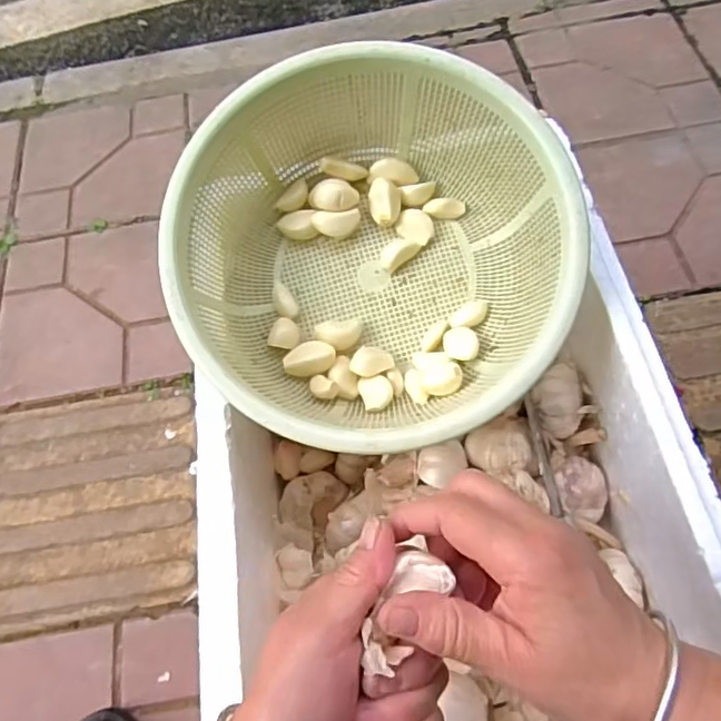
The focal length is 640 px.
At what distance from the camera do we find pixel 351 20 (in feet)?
4.05

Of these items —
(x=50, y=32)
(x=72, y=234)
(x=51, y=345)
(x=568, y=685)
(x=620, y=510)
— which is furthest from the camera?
(x=50, y=32)

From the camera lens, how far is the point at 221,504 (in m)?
0.38

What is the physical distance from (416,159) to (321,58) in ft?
0.35

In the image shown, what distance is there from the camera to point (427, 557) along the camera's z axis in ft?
0.89

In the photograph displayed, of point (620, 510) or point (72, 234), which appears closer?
point (620, 510)

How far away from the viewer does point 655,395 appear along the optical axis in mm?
372

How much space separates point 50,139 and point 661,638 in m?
1.21

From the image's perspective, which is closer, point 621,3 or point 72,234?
point 72,234

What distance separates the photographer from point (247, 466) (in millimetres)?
420

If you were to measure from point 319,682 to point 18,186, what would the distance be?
3.544 ft

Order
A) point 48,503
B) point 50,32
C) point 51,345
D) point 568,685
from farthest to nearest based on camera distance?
point 50,32 → point 51,345 → point 48,503 → point 568,685

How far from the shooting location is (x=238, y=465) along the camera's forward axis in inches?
15.60

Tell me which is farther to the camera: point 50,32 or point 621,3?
point 50,32

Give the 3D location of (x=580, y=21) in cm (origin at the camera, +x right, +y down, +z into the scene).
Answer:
(41.1, -63.3, 118.8)

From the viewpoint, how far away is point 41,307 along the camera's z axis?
95.8cm

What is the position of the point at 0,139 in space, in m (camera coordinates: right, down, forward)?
(-0.641, -0.394, 1.133)

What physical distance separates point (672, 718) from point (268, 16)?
1430mm

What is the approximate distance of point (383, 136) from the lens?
47.0 cm

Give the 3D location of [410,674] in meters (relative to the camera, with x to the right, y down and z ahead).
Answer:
(0.020, 0.128, 0.258)

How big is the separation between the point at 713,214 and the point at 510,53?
464 mm

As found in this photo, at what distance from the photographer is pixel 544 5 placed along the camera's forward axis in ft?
3.98

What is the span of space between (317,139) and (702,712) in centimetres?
40.3
